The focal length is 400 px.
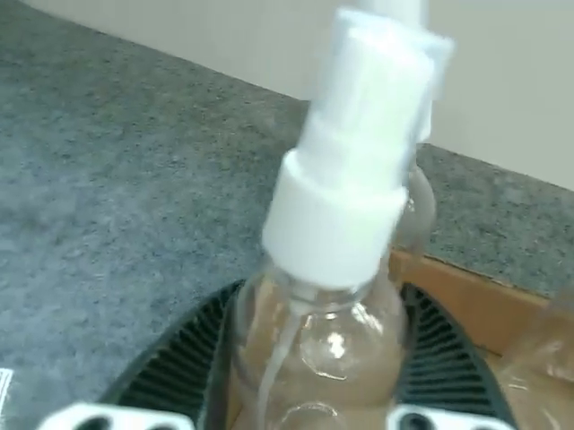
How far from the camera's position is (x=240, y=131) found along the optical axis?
0.972 ft

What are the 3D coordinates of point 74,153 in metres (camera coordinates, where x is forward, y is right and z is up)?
(0.266, -0.146, 0.041)

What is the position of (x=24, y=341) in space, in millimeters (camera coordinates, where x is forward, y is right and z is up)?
(175, -118, -55)

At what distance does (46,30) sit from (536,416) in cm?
49.1

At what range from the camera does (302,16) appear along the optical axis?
0.295 m

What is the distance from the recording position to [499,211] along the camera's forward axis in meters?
0.253

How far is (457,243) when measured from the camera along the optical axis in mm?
232

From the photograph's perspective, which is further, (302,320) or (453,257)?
(453,257)

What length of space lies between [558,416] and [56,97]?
0.370 metres

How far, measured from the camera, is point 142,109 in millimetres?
308

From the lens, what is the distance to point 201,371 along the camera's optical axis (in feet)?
0.286

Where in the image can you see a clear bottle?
(313, 331)

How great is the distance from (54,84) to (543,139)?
364 millimetres

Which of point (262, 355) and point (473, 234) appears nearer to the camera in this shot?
point (262, 355)

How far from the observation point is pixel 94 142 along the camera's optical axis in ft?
0.904

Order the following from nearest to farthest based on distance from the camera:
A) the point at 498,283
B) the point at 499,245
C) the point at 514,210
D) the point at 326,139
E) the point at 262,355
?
the point at 326,139, the point at 262,355, the point at 498,283, the point at 499,245, the point at 514,210

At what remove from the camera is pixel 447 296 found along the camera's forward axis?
0.171 m

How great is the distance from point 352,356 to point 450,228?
0.565 feet
